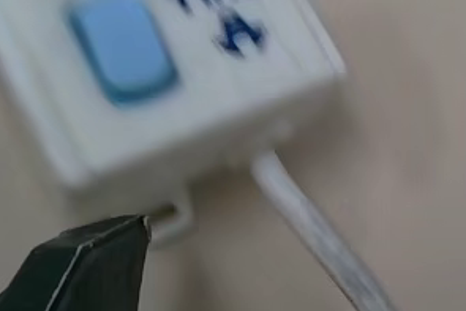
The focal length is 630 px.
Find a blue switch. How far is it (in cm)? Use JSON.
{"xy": [112, 24], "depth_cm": 11.8}
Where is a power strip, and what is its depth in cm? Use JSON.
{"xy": [158, 43], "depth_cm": 12.0}
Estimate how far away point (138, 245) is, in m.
0.097
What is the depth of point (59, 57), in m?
0.116
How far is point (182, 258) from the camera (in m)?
0.137
